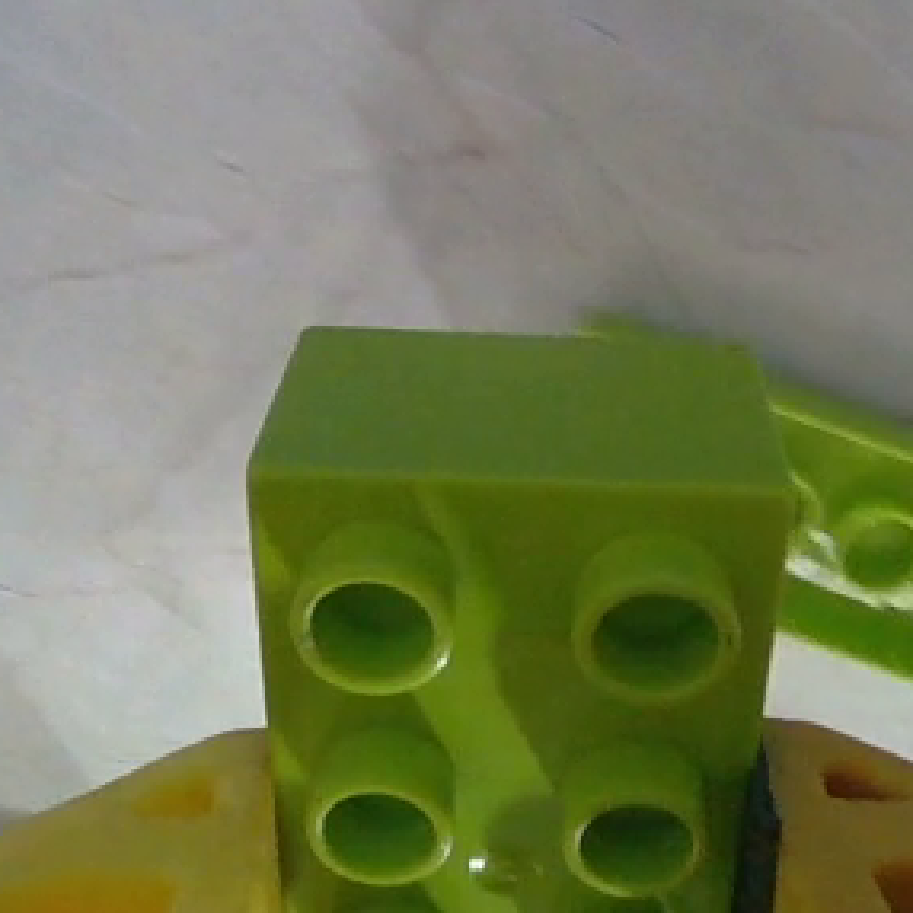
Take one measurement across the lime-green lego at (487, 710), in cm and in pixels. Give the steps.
Real span ≈ 3.1 cm
Opposite edges: (269, 710), (761, 710)
Apparent span = 761 - 269 = 492 px
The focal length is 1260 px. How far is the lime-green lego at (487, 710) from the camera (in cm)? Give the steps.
Distance = focal length · real span / apparent span = 1260 · 3.1 / 492 = 7.9 cm
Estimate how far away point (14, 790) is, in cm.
21.9
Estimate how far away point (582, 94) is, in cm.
16.6
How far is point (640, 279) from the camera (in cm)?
17.2
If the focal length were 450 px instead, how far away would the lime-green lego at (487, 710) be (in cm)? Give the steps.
Distance = focal length · real span / apparent span = 450 · 3.1 / 492 = 2.8 cm
